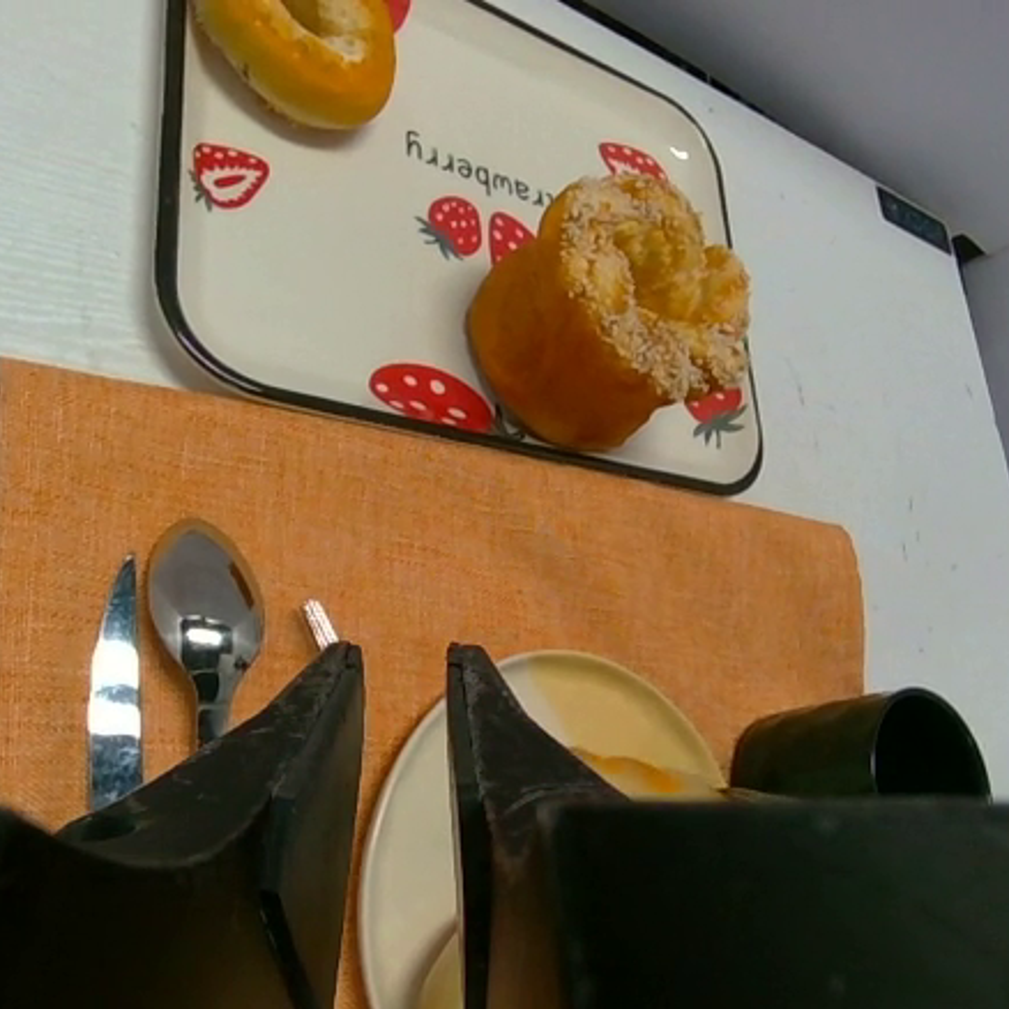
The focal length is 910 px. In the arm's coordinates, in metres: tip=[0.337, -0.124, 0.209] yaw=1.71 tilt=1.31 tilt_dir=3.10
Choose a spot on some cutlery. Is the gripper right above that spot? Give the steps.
Cutlery: pixel (206, 600)
Going straight down, the gripper lands at: (100, 783)
Error right in the picture: about 0.025 m
Error up in the picture: about 0.065 m
Picture right, in the arm's axes = (cos(yaw), sin(yaw)) = (cos(1.71), sin(1.71)) = (-0.139, 0.990)
Picture up, in the arm's axes = (-sin(yaw), cos(yaw)) = (-0.990, -0.139)
Move = error right * picture right + error up * picture up = 0.025 * (-0.139, 0.990) + 0.065 * (-0.990, -0.139) = (-0.068, 0.016) m
Goal = tip + move = (0.337, -0.124) + (-0.068, 0.016) = (0.269, -0.108) m
Distance to move = sqrt((-0.068)^2 + 0.016^2) = 0.070 m
Lined up (within 0.02 m)? 0.070 >= 0.02, so no
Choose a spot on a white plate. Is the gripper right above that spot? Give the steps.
White plate: pixel (404, 899)
Going straight down, the gripper lands at: (100, 783)
Error right in the picture: about 0.114 m
Error up in the picture: about -0.034 m
Picture right, in the arm's axes = (cos(yaw), sin(yaw)) = (cos(1.71), sin(1.71)) = (-0.139, 0.990)
Picture up, in the arm's axes = (-sin(yaw), cos(yaw)) = (-0.990, -0.139)
Move = error right * picture right + error up * picture up = 0.114 * (-0.139, 0.990) + (-0.034) * (-0.990, -0.139) = (0.018, 0.118) m
Goal = tip + move = (0.337, -0.124) + (0.018, 0.118) = (0.355, -0.006) m
Distance to move = sqrt(0.018^2 + 0.118^2) = 0.119 m
Lined up (within 0.02 m)? 0.119 >= 0.02, so no
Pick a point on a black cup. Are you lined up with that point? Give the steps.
Black cup: pixel (901, 742)
Going straight down, the gripper lands at: (100, 783)
Error right in the picture: about 0.356 m
Error up in the picture: about 0.039 m
Picture right, in the arm's axes = (cos(yaw), sin(yaw)) = (cos(1.71), sin(1.71)) = (-0.139, 0.990)
Picture up, in the arm's axes = (-sin(yaw), cos(yaw)) = (-0.990, -0.139)
Move = error right * picture right + error up * picture up = 0.356 * (-0.139, 0.990) + 0.039 * (-0.990, -0.139) = (-0.088, 0.347) m
Goal = tip + move = (0.337, -0.124) + (-0.088, 0.347) = (0.249, 0.223) m
Distance to move = sqrt((-0.088)^2 + 0.347^2) = 0.358 m
Lined up (within 0.02 m)? 0.358 >= 0.02, so no
